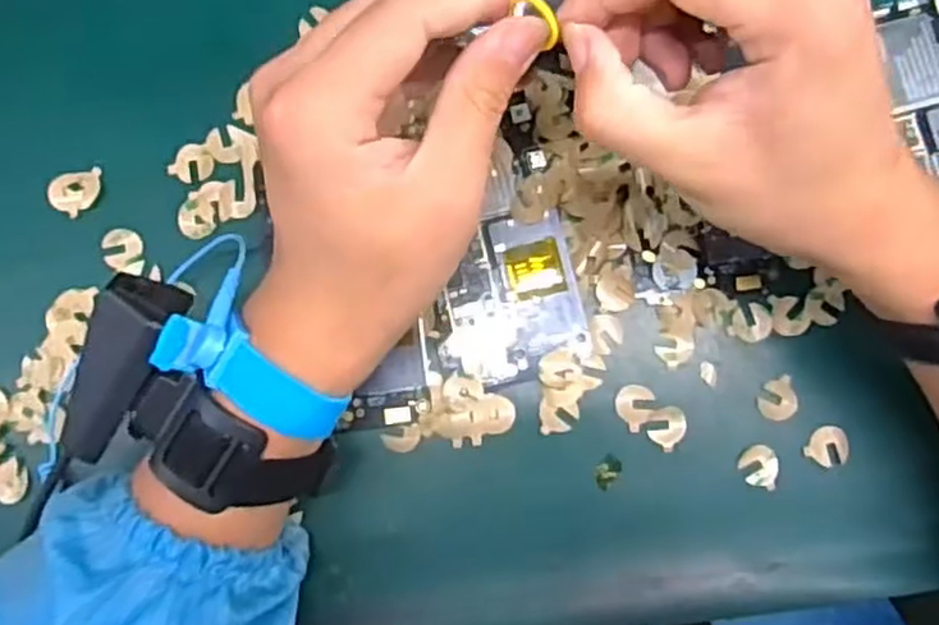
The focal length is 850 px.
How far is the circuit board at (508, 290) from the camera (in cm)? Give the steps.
Opposite edges: (505, 214), (505, 386)
Real span ~ 7.6 cm
Span in pixels = 386 - 214 = 172 px
Depth = focal length * real span / span in pixels = 850 * 7.6 / 172 = 37.6 cm
